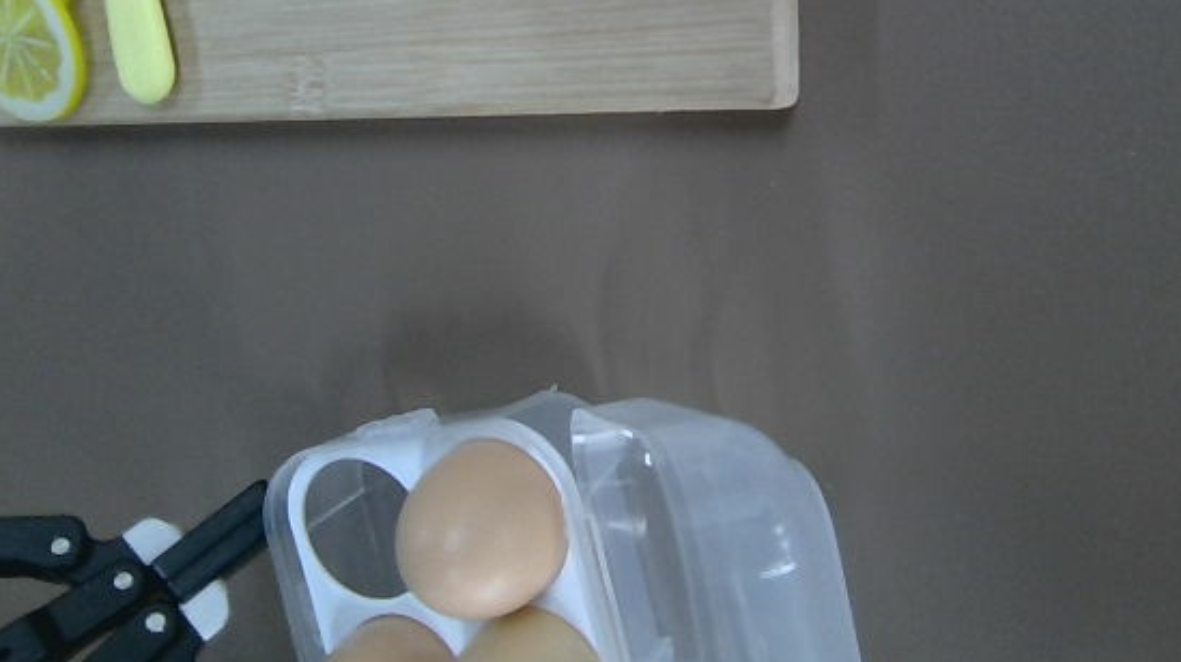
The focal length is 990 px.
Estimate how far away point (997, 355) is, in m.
0.237
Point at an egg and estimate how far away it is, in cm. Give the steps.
Location: (480, 525)
Edge pixels: (418, 596), (545, 470)
Apparent size = sqrt((545 - 418)^2 + (596 - 470)^2) = 179 px
Actual size: about 4.2 cm
Distance = focal length * actual size / apparent size = 990 * 4.2 / 179 = 23.2 cm
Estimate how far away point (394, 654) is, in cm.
25.5
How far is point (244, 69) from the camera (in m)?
0.301
